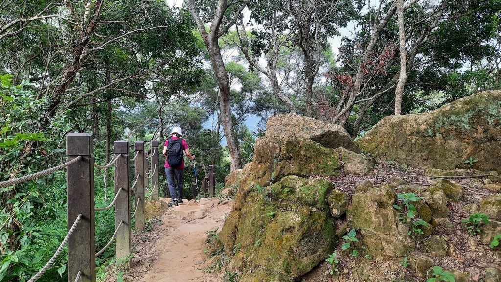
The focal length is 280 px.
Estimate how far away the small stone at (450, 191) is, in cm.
267.2
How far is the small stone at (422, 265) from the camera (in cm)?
215.0
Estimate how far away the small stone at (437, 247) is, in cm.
221.9
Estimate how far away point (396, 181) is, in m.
2.859
